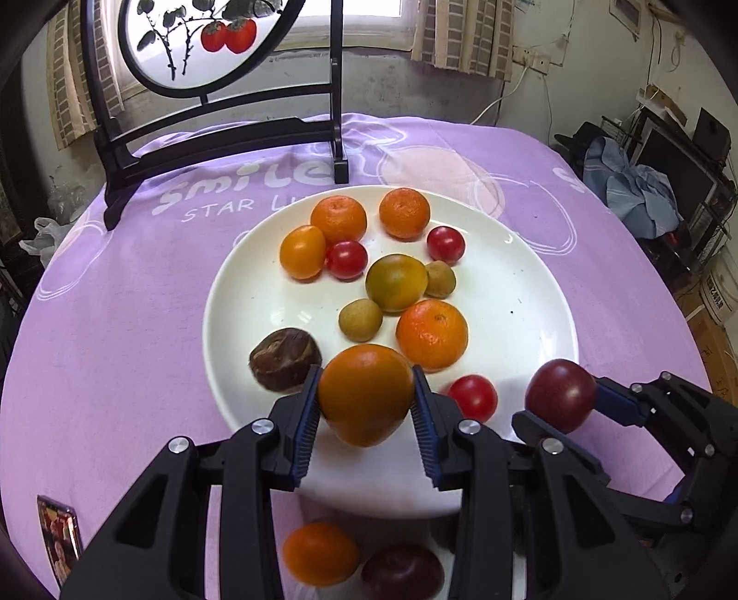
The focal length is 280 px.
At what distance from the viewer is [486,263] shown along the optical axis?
23.3 centimetres

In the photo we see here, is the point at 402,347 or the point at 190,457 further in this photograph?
the point at 402,347

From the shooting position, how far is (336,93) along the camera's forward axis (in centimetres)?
27.2

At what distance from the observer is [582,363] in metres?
0.182

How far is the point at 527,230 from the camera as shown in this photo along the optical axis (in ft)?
0.880

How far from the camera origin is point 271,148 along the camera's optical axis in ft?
1.161

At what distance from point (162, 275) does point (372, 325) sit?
0.661 ft

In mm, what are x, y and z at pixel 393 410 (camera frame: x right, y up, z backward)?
(11, -40, -100)

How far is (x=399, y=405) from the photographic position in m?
0.101

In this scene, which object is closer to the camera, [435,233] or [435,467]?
[435,467]

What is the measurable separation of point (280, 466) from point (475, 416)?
109 mm

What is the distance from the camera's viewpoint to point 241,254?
0.193 meters

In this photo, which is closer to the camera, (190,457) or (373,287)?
(190,457)

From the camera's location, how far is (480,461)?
6.2cm

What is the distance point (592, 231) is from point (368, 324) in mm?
340

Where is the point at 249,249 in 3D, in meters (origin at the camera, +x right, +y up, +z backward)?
(-0.087, 0.041, -0.199)

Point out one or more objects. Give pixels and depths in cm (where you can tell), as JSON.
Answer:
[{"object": "small picture card", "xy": [57, 540]}, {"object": "dark plum", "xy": [401, 573]}, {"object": "dark brown fruit", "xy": [284, 359], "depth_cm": 14.5}, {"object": "black wooden stand", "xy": [221, 139], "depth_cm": 30.2}, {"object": "white plate", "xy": [530, 296], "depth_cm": 20.6}, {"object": "blue cloth", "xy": [636, 185]}]

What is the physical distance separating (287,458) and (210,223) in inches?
10.32
